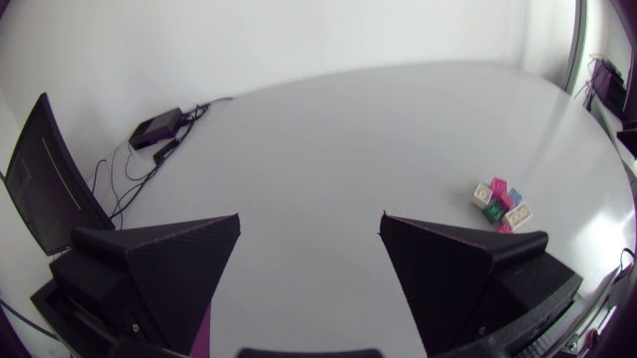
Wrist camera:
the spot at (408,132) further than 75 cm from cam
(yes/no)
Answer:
No
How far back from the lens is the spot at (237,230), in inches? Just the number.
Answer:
4.2
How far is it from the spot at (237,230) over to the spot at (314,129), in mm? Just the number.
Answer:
448
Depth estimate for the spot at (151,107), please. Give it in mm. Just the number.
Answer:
744
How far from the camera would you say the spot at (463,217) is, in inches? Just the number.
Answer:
12.1
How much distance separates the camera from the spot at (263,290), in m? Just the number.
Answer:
0.304
